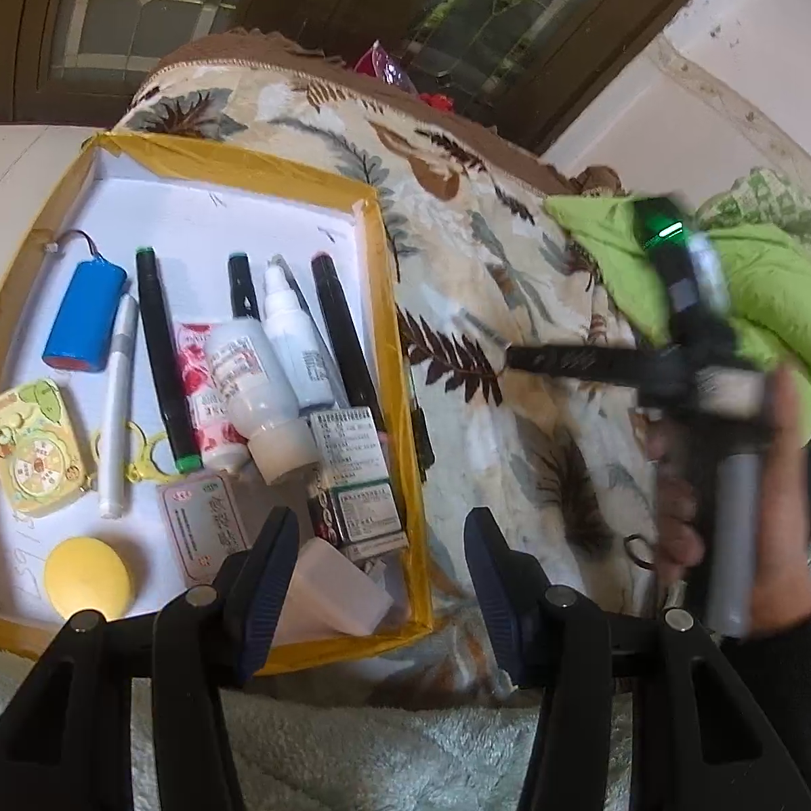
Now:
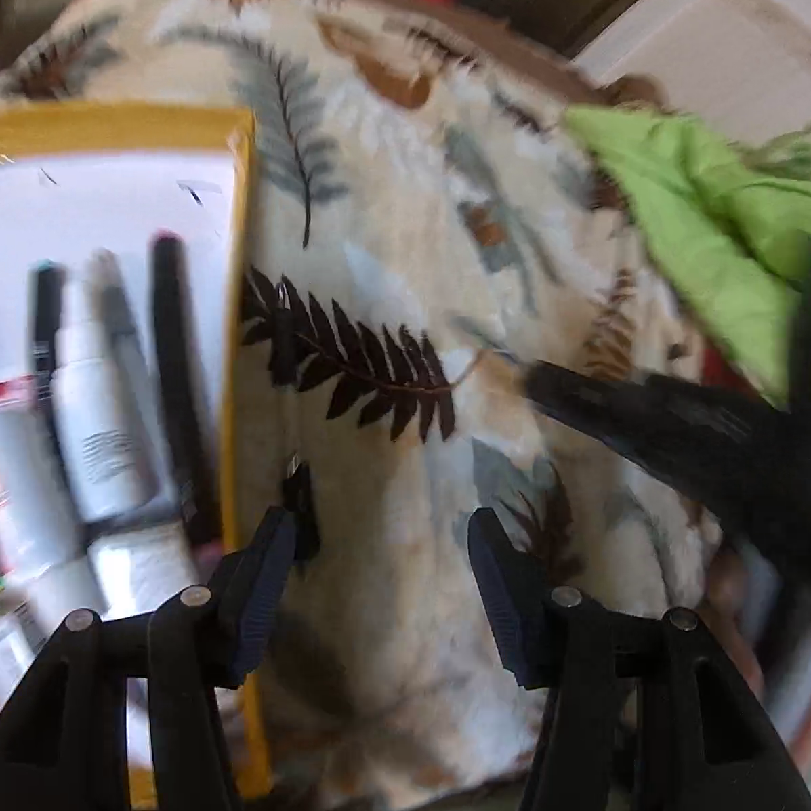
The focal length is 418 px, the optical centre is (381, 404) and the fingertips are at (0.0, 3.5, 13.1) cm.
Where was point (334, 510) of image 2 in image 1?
[438, 439]
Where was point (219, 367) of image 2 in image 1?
[367, 338]
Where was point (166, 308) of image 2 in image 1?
[335, 297]
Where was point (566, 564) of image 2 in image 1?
[587, 499]
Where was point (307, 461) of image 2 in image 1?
[421, 406]
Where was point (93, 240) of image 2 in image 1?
[270, 250]
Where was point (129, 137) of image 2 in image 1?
[285, 188]
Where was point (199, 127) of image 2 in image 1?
[340, 192]
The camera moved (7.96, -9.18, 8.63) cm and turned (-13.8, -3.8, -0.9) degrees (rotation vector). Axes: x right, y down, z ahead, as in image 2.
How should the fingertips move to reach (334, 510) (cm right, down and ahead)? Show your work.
Match in image 1: (438, 439)
Lens distortion: small
Without the rotation = (438, 439) rotated by (13.8, 3.8, 0.9) degrees = (468, 339)
Shift in y = 339 - 510 = -171 px
Pixels from centre = 339 - 404 = -65 px
Depth = (focal length · move down - pixels from centre · move ahead) / shift = (418 · (-9.18) - (-65) · 8.63) / (-171) = (-3837.24 - (-560.95)) / (-171) = -3276.29 / (-171) = 19.2 cm
Right of the camera = (x - centre x) · depth / focal length = (334 - 381) · 19.2 / 418 = -2.2 cm
Down from the camera = (y - centre y) · depth / focal length = (510 - 404) · 19.2 / 418 = 4.9 cm
From the fingertips = (right, down, depth) - fingertips = (-2.2, 4.9, 19.2) - (0.0, 3.5, 13.1) = (-2.2, 1.4, 6.1) cm
Between the fingers? no
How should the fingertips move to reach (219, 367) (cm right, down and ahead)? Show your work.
Match in image 1: (367, 338)
Lens distortion: small
Without the rotation = (367, 338) rotated by (13.8, 3.8, 0.9) degrees = (397, 228)
Shift in x = 397 - 219 = 178 px
Pixels from centre = 397 - 381 = 16 px
Depth = (focal length · move right - pixels from centre · move ahead) / shift = (418 · 7.96 - 16 · 8.63) / 178 = (3327.28 - 138.08) / 178 = 3189.2 / 178 = 17.9 cm
Right of the camera ≈ -7.3 cm
Down from the camera ≈ -1.7 cm
From the fingertips = (right, down, depth) - fingertips = (-7.3, -1.7, 17.9) - (0.0, 3.5, 13.1) = (-7.3, -5.2, 4.8) cm
Between the fingers? no
